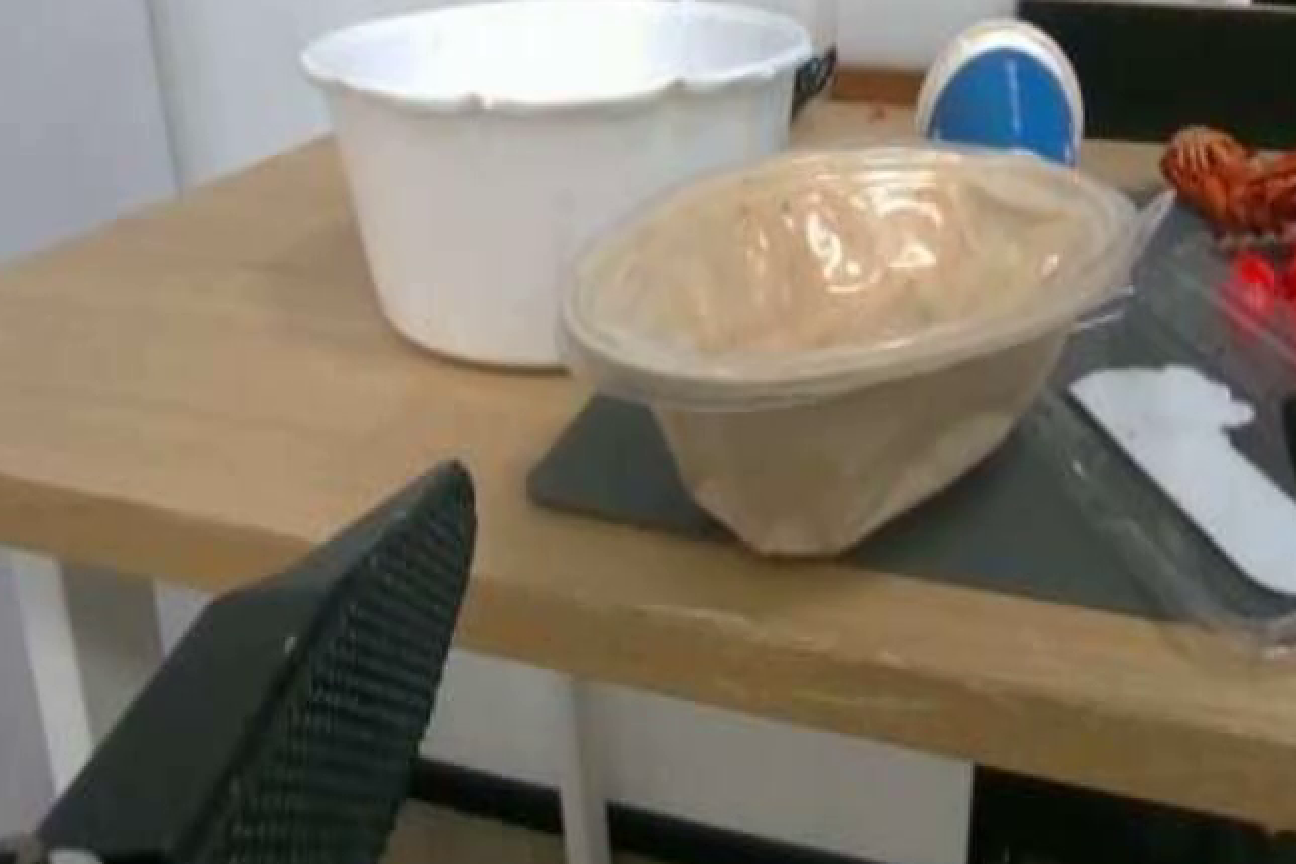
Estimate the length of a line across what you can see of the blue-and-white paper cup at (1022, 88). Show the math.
True span ~ 7.9 cm
Endpoints: (932, 72), (1082, 100)
Span in pixels = sqrt((1082 - 932)**2 + (100 - 72)**2) = 153 px
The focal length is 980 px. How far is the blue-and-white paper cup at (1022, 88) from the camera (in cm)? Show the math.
Depth = focal length * true span / span in pixels = 980 * 7.9 / 153 = 50.6 cm
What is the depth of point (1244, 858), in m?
1.190
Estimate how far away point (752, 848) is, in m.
1.186
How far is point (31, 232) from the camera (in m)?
0.904
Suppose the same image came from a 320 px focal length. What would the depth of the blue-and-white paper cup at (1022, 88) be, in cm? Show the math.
Depth = focal length * true span / span in pixels = 320 * 7.9 / 153 = 16.5 cm
